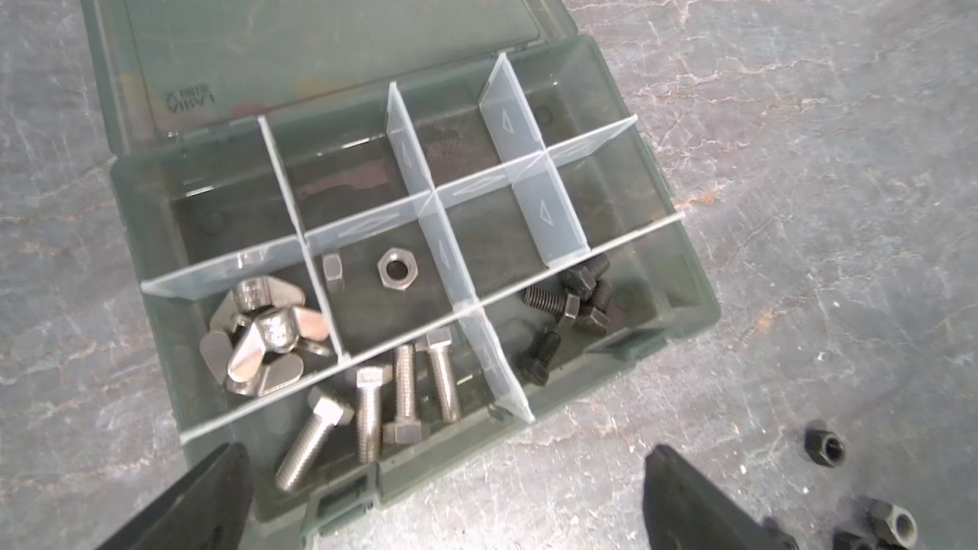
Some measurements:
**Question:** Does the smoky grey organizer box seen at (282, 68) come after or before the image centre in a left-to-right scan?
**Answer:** before

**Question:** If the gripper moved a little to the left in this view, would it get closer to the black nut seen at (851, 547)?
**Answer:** no

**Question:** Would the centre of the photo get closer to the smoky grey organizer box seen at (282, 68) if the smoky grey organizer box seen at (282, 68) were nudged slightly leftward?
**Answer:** no

